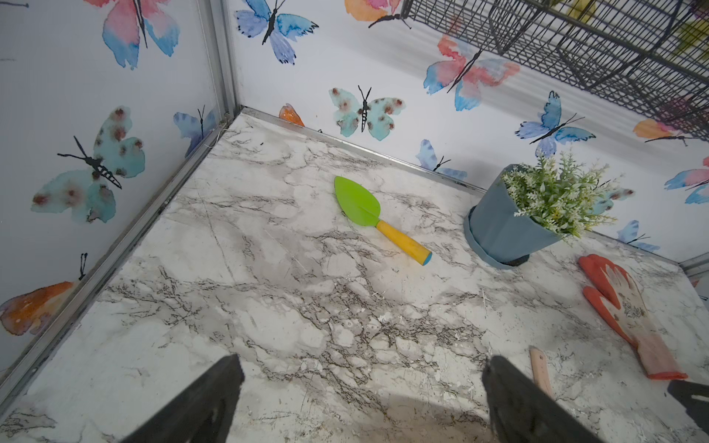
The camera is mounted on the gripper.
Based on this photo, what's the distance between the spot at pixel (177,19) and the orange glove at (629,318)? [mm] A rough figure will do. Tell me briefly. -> They're about 894 mm apart.
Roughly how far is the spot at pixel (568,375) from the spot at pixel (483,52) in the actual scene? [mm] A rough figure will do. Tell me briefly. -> About 500 mm apart.
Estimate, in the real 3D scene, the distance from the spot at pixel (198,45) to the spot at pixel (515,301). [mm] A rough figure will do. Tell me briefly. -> Just about 674 mm.
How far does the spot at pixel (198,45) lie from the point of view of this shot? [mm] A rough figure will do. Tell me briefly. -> The depth is 413 mm.
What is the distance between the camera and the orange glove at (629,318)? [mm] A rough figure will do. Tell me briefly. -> Approximately 463 mm.
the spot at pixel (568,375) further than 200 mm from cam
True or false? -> true
